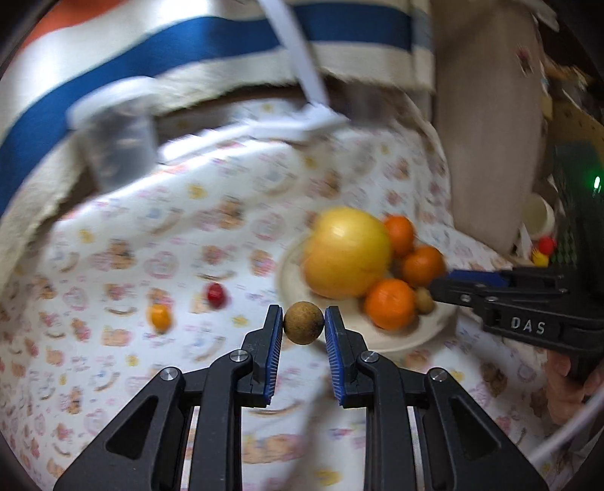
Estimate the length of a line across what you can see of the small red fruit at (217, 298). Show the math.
Physical size: about 2.7 cm
Endpoints: (212, 283), (220, 307)
Size in pixels = sqrt((220 - 212)^2 + (307 - 283)^2) = 25 px
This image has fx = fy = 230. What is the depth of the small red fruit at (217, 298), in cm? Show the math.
Depth = focal length * physical size / size in pixels = 230 * 2.7 / 25 = 24.8 cm
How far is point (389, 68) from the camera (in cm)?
20.1
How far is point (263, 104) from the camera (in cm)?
30.0
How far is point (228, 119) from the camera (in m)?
0.29
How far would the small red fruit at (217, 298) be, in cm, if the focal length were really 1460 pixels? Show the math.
Depth = focal length * physical size / size in pixels = 1460 * 2.7 / 25 = 157.7 cm
